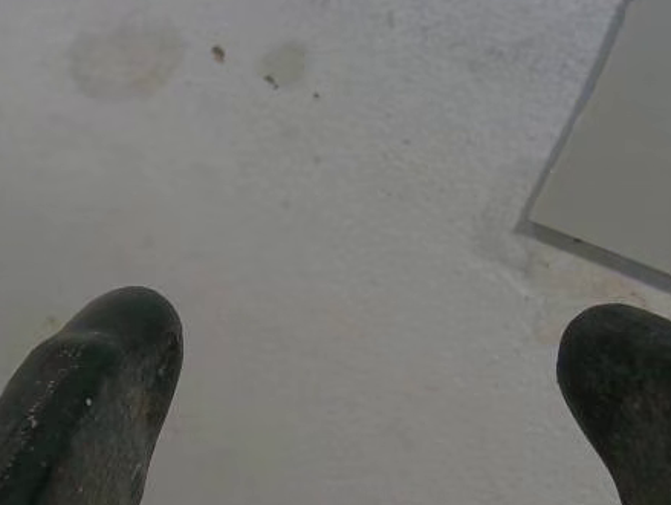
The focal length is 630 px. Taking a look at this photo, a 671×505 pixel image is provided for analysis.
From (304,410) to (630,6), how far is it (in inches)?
10.55

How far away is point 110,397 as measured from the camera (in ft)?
0.235

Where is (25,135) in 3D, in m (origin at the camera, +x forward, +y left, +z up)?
(0.396, 0.198, 0.075)

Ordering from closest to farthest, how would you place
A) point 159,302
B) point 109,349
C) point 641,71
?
1. point 109,349
2. point 159,302
3. point 641,71

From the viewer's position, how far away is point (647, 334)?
0.274ft

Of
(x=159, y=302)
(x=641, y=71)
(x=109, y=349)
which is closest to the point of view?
(x=109, y=349)

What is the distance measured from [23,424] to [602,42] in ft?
0.909

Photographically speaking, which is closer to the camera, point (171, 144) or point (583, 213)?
point (583, 213)

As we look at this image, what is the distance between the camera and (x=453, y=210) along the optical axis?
1.019 ft

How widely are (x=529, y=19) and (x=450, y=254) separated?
0.379 feet

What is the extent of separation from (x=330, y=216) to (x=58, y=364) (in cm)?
26.7

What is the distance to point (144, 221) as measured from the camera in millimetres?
379

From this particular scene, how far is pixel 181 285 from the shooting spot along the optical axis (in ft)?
1.249

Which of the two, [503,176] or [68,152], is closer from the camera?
[503,176]

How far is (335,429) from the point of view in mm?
367

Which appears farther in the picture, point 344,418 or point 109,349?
point 344,418

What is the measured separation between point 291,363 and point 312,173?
11.4 centimetres

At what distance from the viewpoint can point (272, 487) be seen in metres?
0.395

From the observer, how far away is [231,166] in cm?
34.8

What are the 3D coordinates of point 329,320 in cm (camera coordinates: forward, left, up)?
(35.1, 0.3, -3.8)

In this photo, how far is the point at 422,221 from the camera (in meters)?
0.317

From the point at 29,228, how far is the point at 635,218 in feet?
1.200

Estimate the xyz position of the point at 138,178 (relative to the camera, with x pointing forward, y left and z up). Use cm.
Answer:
(37.3, 11.8, 4.5)
